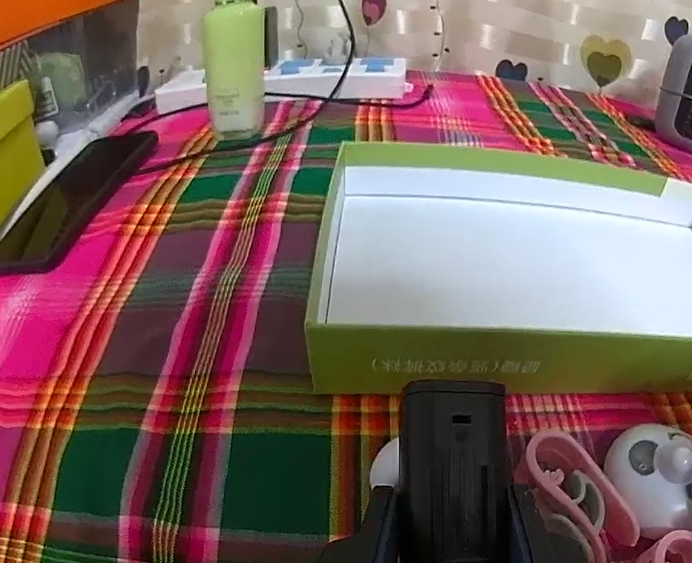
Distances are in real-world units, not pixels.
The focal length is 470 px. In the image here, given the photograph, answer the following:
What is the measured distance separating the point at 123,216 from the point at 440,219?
19.7cm

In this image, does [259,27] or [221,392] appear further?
[259,27]

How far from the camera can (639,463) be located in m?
0.123

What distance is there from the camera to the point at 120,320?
212mm

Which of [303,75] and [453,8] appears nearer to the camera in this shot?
[303,75]

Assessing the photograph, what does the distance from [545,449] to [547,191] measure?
0.588 ft

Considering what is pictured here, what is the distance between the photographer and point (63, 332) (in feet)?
0.684

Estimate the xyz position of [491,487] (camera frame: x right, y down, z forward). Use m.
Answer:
(0.032, 0.046, 0.095)

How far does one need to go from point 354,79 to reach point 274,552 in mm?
403

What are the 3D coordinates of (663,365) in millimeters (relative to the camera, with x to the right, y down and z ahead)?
(122, 29, 151)

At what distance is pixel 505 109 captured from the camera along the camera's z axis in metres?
0.421

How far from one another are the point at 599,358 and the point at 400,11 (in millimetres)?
507

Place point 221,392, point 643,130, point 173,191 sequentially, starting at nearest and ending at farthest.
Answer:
point 221,392
point 173,191
point 643,130

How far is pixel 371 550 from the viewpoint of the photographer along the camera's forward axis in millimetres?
83

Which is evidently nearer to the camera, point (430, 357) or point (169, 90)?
point (430, 357)

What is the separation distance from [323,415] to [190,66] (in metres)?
0.541

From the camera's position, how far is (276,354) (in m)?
0.187

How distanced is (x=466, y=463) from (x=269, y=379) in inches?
3.81

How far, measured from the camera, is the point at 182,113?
1.445ft

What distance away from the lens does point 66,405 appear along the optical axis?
0.176 metres

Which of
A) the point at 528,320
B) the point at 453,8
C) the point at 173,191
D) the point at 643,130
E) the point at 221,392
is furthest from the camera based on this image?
the point at 453,8

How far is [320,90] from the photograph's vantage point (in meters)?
0.427

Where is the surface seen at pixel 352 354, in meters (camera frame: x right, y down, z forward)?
(0.002, 0.024, 0.153)
